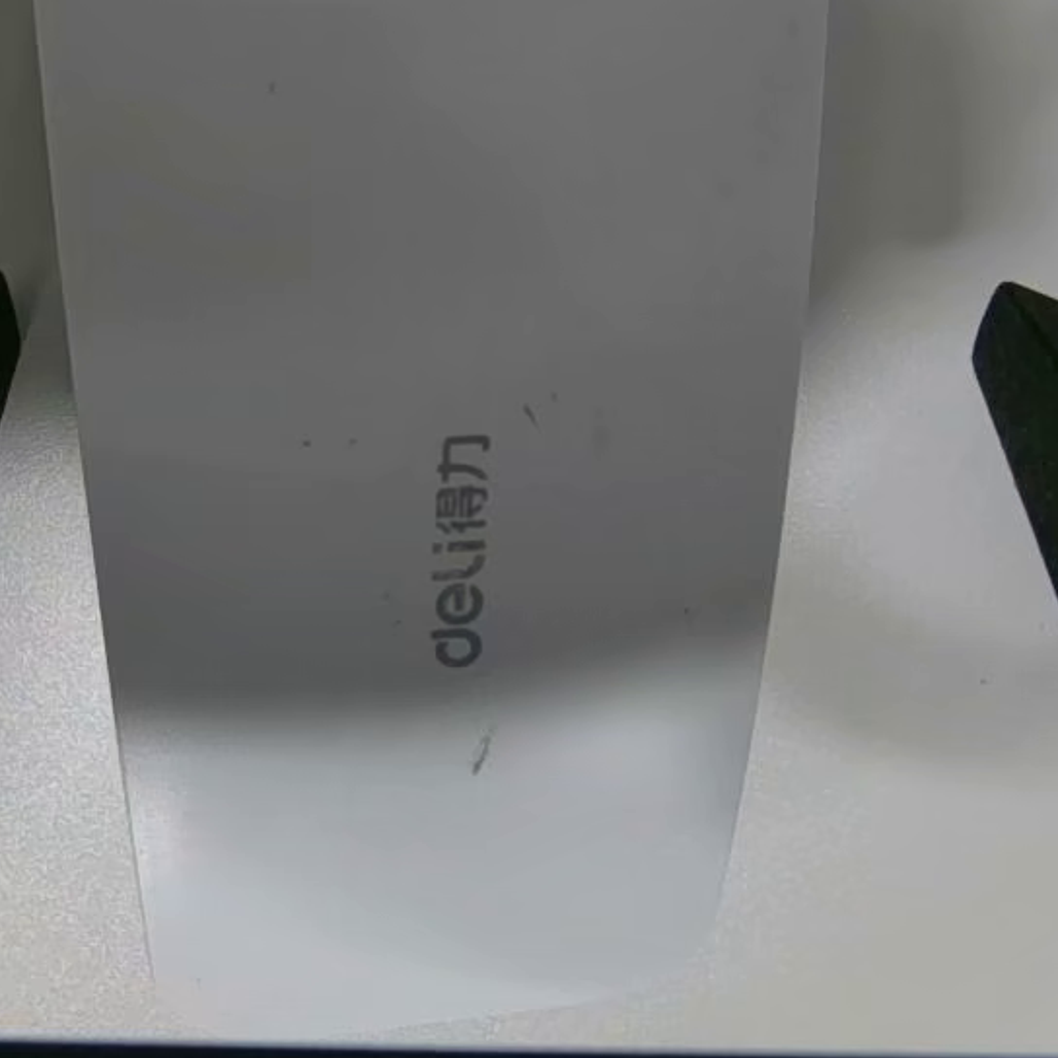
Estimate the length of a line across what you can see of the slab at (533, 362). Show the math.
Physical size ~ 5.8 cm
Endpoints: (70, 368), (799, 359)
Apparent size = sqrt((799 - 70)**2 + (368 - 359)**2) = 729 px
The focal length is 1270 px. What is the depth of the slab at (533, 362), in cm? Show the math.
Depth = focal length * physical size / apparent size = 1270 * 5.8 / 729 = 10.1 cm
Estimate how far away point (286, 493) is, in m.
0.102
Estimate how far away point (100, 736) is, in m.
0.145
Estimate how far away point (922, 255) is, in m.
0.137
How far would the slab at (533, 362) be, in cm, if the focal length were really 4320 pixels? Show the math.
Depth = focal length * physical size / apparent size = 4320 * 5.8 / 729 = 34.4 cm
